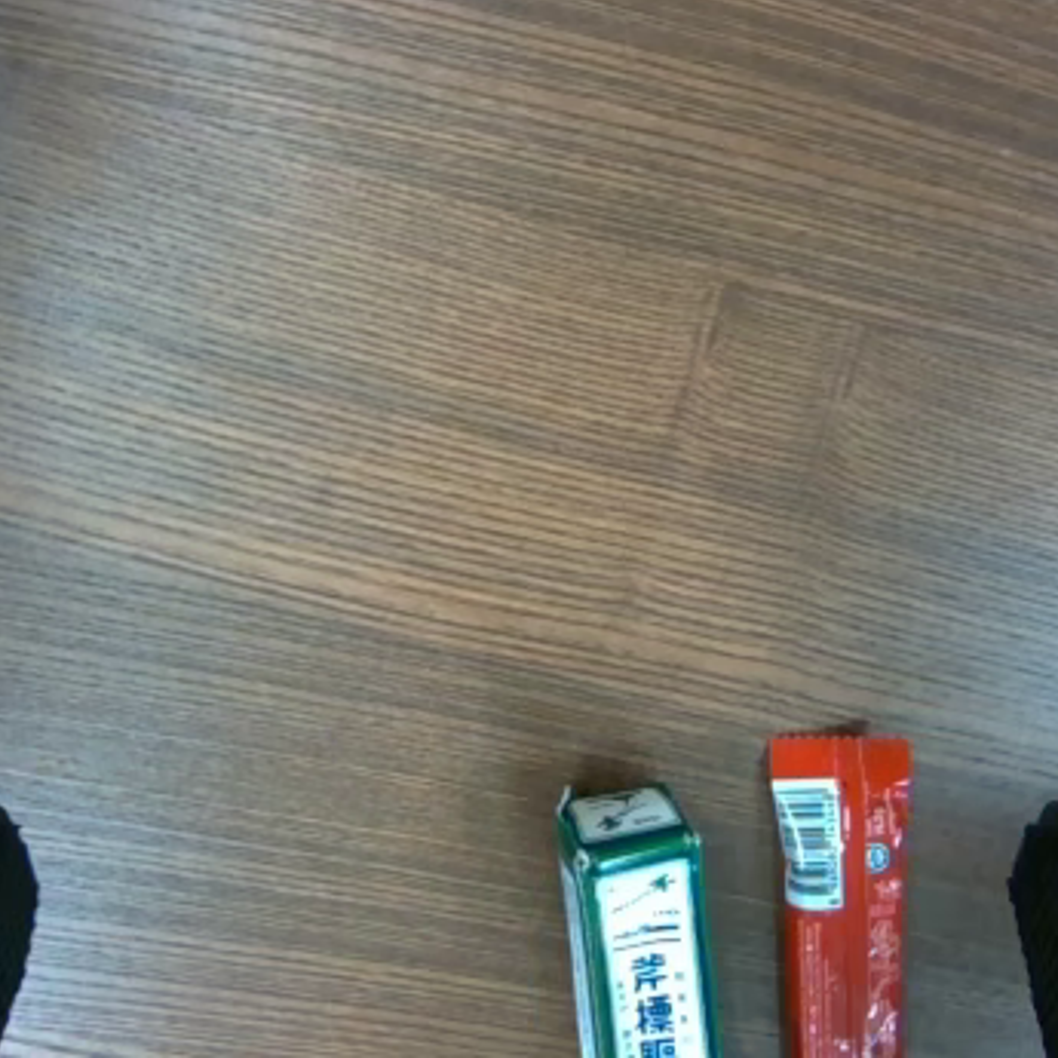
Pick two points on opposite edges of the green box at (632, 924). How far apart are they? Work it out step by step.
Actual span ≈ 3.1 cm
Edge pixels: (570, 931), (704, 918)
Span in the image = √((704 - 570)² + (931 - 918)²) = 135 px
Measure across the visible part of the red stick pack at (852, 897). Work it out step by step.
Actual span ≈ 3.0 cm
Edge pixels: (786, 897), (903, 897)
Span in the image = 903 - 786 = 117 px
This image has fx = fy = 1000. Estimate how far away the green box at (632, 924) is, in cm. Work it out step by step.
Distance = focal length · actual span / span in the image = 1000 · 3.1 / 135 = 23.0 cm
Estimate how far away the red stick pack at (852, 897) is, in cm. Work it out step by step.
Distance = focal length · actual span / span in the image = 1000 · 3.0 / 117 = 25.6 cm
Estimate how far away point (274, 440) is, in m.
0.23
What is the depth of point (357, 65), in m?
0.22
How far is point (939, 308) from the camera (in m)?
0.24
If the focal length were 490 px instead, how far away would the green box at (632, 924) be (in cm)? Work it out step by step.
Distance = focal length · actual span / span in the image = 490 · 3.1 / 135 = 11.3 cm
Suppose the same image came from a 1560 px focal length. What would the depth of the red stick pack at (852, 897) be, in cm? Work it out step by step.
Distance = focal length · actual span / span in the image = 1560 · 3.0 / 117 = 40.0 cm
